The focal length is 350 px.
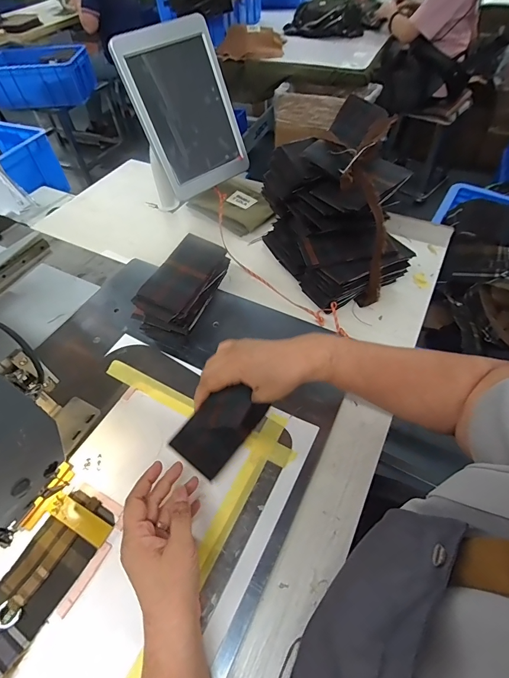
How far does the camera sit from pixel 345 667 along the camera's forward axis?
234mm

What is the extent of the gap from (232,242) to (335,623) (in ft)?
2.000

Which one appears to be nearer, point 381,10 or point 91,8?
point 381,10

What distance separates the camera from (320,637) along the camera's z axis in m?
0.266

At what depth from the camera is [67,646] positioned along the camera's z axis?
1.073ft

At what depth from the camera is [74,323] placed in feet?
1.882

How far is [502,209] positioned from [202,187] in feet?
1.796

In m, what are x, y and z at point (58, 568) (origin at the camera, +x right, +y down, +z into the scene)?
(-0.204, 0.239, 0.363)

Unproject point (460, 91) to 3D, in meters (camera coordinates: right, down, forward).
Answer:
(0.997, -1.194, 1.684)

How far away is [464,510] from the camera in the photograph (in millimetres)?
254

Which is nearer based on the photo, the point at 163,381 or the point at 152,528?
the point at 152,528

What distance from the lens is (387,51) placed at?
1.737m

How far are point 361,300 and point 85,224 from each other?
0.595 meters

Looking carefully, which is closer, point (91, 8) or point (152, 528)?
point (152, 528)

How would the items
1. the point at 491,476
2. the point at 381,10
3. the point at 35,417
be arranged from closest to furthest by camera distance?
the point at 491,476 → the point at 35,417 → the point at 381,10

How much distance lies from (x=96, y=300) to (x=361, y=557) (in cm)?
54.4

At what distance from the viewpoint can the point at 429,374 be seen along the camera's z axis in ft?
1.223

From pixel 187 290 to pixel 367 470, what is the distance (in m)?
0.341

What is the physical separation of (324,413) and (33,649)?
379 mm

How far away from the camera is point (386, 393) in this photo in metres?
0.384

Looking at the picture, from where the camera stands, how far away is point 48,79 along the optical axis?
1816 millimetres

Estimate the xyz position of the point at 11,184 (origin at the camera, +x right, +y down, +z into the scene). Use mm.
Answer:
(-604, -384, 867)

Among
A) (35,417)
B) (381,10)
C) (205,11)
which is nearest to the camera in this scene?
(35,417)
